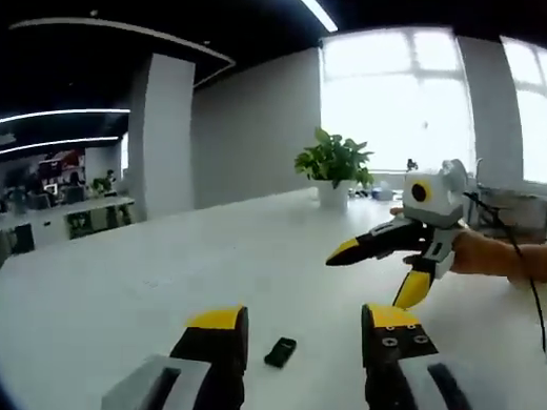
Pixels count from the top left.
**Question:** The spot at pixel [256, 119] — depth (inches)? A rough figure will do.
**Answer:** Approximately 112 in.

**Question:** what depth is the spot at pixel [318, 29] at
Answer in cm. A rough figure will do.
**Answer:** 220 cm from the camera.

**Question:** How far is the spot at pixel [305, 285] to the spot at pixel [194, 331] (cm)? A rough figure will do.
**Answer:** That's roughly 29 cm.

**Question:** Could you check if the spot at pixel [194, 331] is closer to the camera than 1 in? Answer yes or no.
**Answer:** No.

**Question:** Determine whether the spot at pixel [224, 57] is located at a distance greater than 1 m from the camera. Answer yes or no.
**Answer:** Yes.

